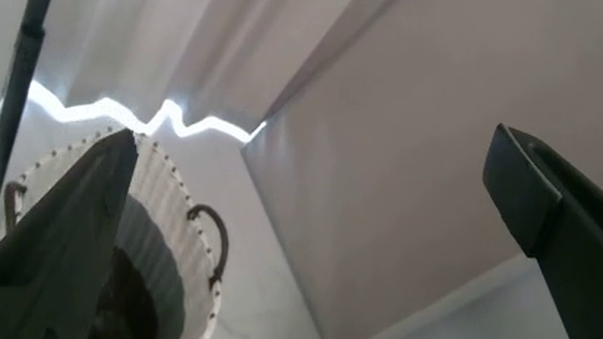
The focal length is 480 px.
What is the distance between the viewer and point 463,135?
3.894ft

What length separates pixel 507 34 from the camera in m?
1.116

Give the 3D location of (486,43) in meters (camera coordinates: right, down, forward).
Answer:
(0.442, -0.306, 1.147)

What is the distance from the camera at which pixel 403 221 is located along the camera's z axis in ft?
4.236

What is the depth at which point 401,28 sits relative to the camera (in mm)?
1294

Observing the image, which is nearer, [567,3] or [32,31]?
[32,31]

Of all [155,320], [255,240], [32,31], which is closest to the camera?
[32,31]

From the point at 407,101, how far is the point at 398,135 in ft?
0.307

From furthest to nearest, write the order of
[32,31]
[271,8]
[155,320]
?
[271,8], [155,320], [32,31]

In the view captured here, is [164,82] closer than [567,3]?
No

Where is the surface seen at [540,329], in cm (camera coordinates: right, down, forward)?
(55.5, 37.2, 114.1)

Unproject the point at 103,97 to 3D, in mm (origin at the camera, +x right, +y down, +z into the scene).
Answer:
(-553, -203, 1279)

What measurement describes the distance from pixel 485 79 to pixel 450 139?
166mm

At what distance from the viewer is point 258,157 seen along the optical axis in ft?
5.388

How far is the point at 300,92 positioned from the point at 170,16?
0.516 meters

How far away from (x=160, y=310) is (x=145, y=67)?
63.9 cm

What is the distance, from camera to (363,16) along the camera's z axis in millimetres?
1330

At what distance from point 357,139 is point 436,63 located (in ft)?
1.007

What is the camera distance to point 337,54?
4.639ft

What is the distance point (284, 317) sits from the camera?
139.6 cm

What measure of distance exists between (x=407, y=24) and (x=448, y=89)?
0.221 meters

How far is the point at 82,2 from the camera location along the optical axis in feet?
3.368
